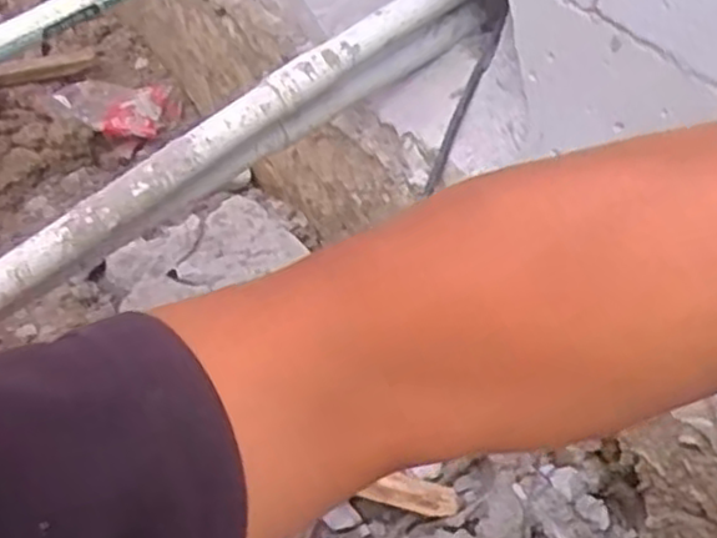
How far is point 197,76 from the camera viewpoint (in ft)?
3.670

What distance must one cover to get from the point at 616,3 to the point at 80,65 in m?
0.884

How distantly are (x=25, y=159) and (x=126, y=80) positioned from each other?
23.0 cm

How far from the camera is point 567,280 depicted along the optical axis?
0.234 meters

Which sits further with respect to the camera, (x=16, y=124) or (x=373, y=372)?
(x=16, y=124)

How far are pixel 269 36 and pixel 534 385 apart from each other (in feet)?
2.417

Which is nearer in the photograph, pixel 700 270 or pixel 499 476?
pixel 700 270

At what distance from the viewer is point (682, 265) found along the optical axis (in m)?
0.223

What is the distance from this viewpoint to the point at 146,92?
116.0 cm

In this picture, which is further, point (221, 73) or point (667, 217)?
point (221, 73)

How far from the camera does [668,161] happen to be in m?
0.231

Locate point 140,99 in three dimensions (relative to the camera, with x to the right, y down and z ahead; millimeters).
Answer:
(-293, -228, 1151)

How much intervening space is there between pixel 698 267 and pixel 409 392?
8.5 cm

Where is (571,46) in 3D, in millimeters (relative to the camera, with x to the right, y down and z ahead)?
(144, -151, 595)

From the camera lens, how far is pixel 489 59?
73.7 centimetres

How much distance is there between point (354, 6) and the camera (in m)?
0.844

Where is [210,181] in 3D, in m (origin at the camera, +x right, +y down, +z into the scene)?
(-0.121, -0.071, 0.701)

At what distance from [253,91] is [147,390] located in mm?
494

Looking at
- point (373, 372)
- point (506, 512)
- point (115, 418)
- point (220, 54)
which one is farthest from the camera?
point (220, 54)

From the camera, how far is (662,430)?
0.650 metres

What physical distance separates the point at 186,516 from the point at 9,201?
3.047 ft

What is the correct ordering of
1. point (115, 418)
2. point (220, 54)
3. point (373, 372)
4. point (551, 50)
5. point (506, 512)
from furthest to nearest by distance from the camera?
point (220, 54) → point (506, 512) → point (551, 50) → point (373, 372) → point (115, 418)

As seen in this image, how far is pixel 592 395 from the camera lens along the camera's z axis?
247 mm
